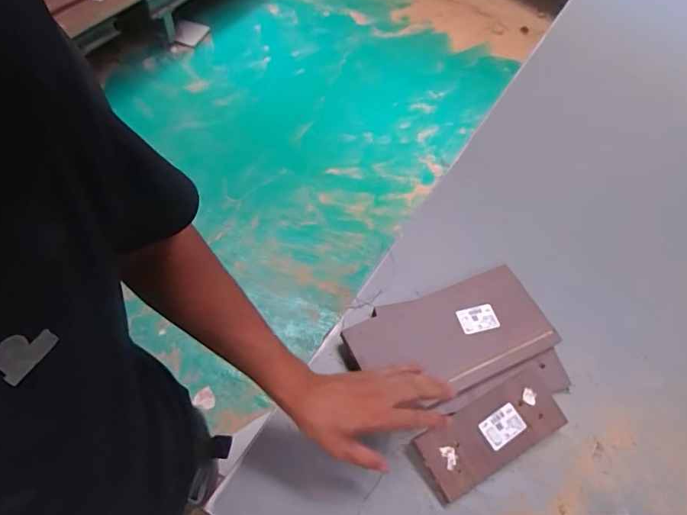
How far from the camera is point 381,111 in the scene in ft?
8.043

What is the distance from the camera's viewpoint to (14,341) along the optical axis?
224 mm

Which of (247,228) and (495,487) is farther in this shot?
(247,228)

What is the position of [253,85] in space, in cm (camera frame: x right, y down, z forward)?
(-44.8, -84.7, 243.4)

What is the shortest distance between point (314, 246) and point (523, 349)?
1278 millimetres

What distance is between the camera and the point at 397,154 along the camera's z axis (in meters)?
2.229

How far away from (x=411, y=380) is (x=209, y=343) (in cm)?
24.6

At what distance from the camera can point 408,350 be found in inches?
27.94

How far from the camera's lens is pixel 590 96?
1.620 metres

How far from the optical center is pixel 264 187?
2056mm

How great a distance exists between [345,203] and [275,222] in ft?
0.984

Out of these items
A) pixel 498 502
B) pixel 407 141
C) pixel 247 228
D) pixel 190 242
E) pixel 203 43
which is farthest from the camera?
pixel 203 43

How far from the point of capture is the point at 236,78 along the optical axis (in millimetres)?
2412

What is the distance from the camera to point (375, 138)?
227.8 centimetres

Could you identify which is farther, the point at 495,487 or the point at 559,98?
the point at 559,98

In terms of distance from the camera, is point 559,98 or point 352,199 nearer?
point 559,98

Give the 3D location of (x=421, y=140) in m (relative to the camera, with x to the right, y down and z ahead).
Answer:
(0.366, -0.549, 2.285)

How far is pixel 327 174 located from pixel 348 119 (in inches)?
15.10

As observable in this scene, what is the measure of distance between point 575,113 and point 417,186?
67.2 cm

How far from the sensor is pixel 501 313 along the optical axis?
747 millimetres

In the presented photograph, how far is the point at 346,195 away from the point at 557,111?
33.56 inches

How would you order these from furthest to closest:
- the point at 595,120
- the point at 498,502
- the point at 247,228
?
1. the point at 247,228
2. the point at 595,120
3. the point at 498,502

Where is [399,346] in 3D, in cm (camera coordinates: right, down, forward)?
(8.4, 13.3, 71.4)
